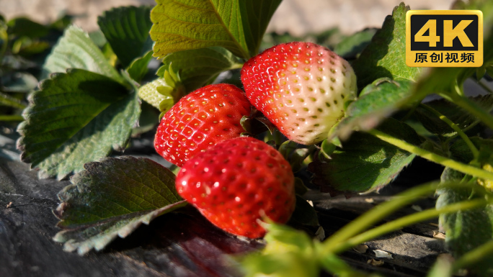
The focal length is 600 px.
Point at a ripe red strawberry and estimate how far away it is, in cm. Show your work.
Location: (239, 185)
Opposite edges: (177, 175), (294, 195)
Apparent span = sqrt((294 - 177)^2 + (195 - 175)^2) = 119 px
Actual span: about 3.6 cm
Depth = focal length * actual span / apparent span = 600 * 3.6 / 119 = 18.2 cm
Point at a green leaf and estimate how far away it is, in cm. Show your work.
Location: (113, 201)
Opposite edges: (54, 238), (172, 173)
Apparent span = sqrt((172 - 54)^2 + (238 - 173)^2) = 135 px
Actual span: about 4.5 cm
Depth = focal length * actual span / apparent span = 600 * 4.5 / 135 = 20.0 cm
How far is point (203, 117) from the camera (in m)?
0.21
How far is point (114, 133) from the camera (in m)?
0.25
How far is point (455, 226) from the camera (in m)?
0.18
